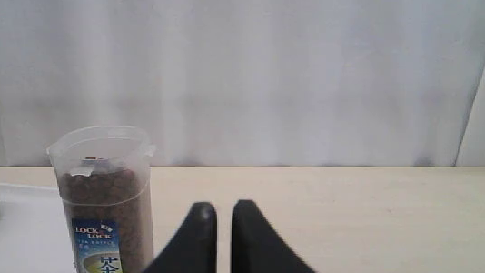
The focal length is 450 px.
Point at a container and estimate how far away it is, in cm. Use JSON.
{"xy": [105, 213], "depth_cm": 36.3}
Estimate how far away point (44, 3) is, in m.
0.649
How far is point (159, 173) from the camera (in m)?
0.734
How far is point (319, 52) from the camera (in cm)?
66.1
